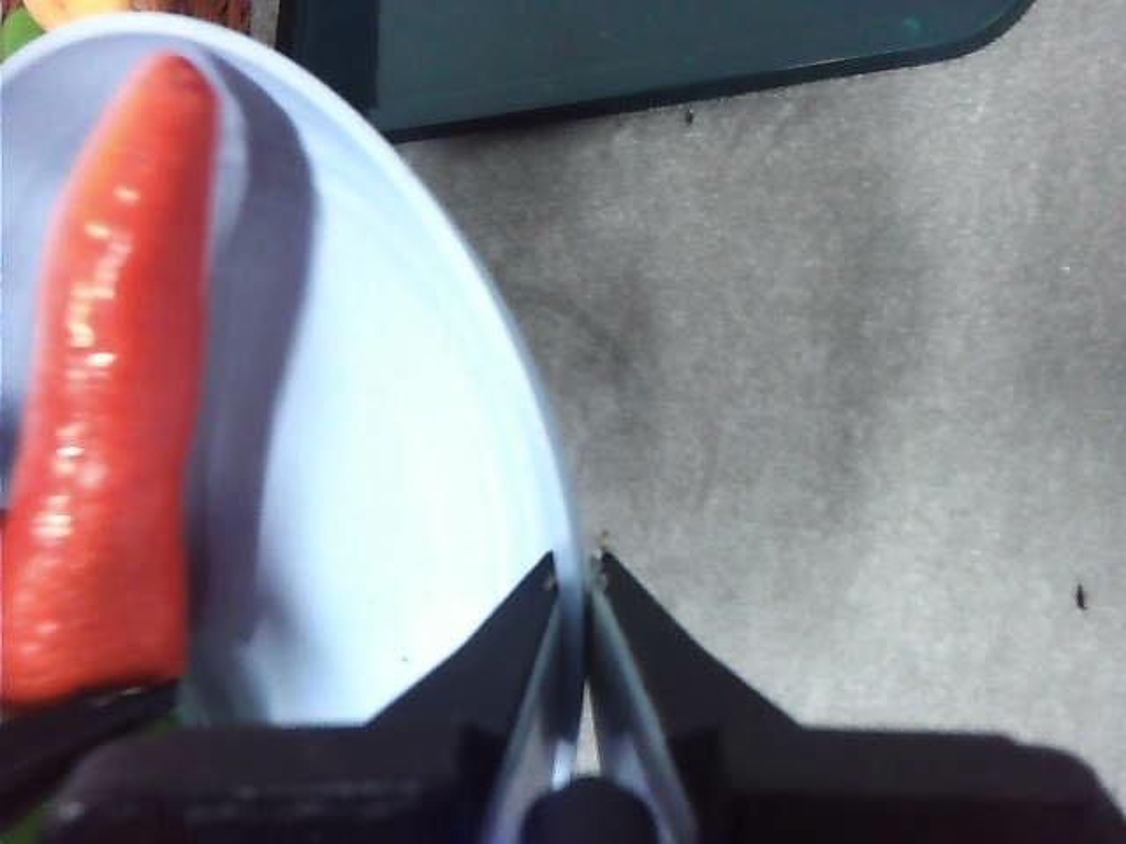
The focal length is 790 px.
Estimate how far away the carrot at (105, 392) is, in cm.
16.7
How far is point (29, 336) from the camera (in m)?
0.194
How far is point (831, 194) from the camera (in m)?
0.227
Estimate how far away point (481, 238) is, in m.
0.281
